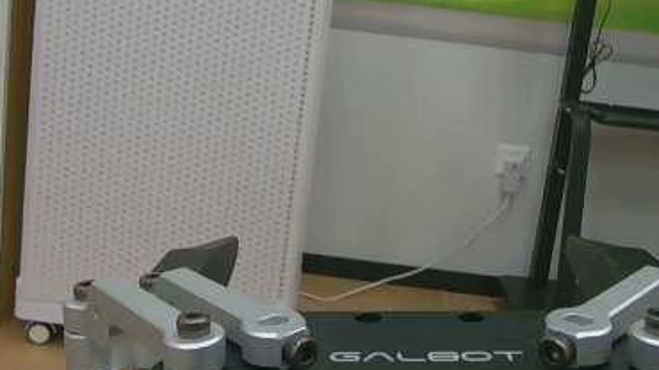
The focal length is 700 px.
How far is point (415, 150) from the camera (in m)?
1.881
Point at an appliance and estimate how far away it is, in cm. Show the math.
Position in the image: (178, 72)
Edges: (34, 64), (322, 80)
Size in pixels = sqrt((322 - 34)^2 + (80 - 64)^2) = 288 px
Real size: about 55.1 cm
Depth = focal length * real size / size in pixels = 700 * 55.1 / 288 = 133.9 cm
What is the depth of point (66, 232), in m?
1.372
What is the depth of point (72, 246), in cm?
137.7
